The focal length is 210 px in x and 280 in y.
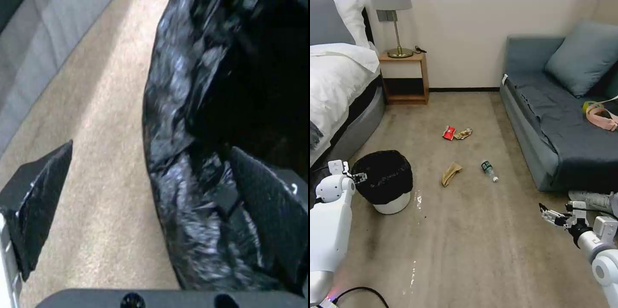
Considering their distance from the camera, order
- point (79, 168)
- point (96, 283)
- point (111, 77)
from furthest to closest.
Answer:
point (111, 77)
point (79, 168)
point (96, 283)

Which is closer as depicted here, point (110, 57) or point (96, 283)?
point (96, 283)

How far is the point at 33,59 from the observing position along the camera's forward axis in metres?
0.408

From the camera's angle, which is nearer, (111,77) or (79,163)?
(79,163)

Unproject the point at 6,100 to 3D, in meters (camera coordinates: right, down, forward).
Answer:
(-0.288, -0.079, 0.381)

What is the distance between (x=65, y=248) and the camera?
1.167 ft

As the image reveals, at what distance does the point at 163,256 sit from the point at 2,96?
37.1cm

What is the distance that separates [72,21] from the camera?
1.532 ft

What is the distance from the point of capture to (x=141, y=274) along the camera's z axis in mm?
343

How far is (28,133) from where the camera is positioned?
0.431 m

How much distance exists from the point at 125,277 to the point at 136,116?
238 mm

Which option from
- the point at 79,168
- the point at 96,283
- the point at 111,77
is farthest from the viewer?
the point at 111,77

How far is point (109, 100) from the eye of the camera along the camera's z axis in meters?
0.460

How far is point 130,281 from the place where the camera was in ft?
1.114

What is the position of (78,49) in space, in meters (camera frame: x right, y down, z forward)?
(-0.191, -0.198, 0.512)

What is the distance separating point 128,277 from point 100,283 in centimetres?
4.8

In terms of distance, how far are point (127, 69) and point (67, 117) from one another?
16.2cm

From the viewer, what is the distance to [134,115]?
0.446 metres

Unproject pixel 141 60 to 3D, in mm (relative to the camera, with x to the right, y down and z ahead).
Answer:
(-31, -168, 497)

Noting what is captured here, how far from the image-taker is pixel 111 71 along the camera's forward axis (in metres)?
0.487

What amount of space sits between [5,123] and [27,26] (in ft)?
0.493

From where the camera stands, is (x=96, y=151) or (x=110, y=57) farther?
(x=110, y=57)

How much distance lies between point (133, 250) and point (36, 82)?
13.32 inches
